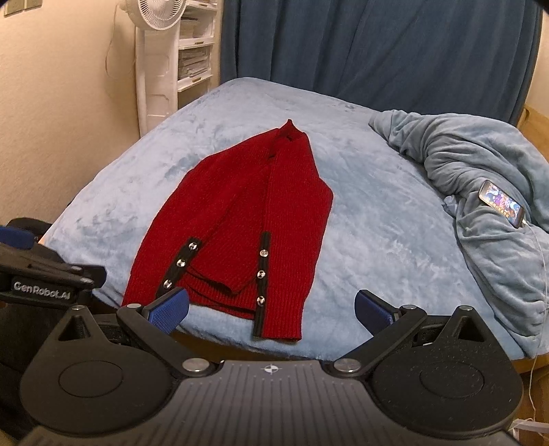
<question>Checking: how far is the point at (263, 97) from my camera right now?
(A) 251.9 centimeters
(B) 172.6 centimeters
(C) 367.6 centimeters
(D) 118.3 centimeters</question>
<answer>D</answer>
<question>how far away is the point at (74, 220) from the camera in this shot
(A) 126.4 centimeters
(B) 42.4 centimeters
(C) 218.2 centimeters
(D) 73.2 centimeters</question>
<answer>B</answer>
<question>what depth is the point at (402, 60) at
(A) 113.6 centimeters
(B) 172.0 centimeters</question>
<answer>A</answer>
